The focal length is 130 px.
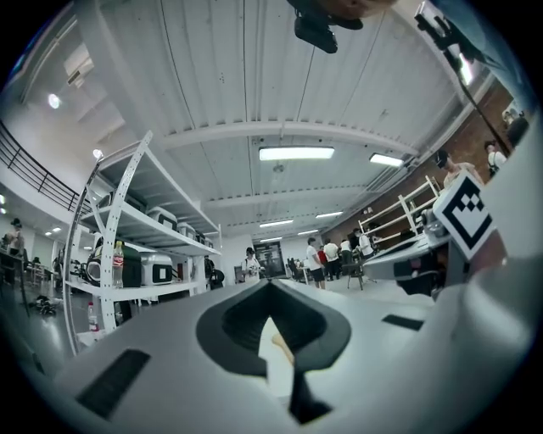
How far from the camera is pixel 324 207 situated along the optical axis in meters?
4.70

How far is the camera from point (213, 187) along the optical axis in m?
2.65

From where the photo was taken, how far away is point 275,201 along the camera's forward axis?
3399mm

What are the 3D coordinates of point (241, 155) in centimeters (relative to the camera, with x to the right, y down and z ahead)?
(-49.4, -105.8, 201.6)

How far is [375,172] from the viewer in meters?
3.04

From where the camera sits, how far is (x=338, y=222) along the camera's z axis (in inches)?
196.76

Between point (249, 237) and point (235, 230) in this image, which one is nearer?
point (235, 230)

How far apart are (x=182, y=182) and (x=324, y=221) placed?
5.06 metres

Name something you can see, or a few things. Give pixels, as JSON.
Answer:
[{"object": "hanger", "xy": [282, 346]}]

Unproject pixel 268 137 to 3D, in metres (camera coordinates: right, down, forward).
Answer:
(-0.030, -1.238, 1.784)

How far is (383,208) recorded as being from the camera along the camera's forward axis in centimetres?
362.6

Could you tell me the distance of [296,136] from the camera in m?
1.83

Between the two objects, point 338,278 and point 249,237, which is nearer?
point 338,278

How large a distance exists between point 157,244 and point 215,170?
161.1cm

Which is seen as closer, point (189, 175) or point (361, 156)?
point (189, 175)

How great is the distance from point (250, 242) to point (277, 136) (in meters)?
4.60

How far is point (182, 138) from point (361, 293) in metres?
4.27

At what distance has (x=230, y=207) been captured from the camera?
3.55 m
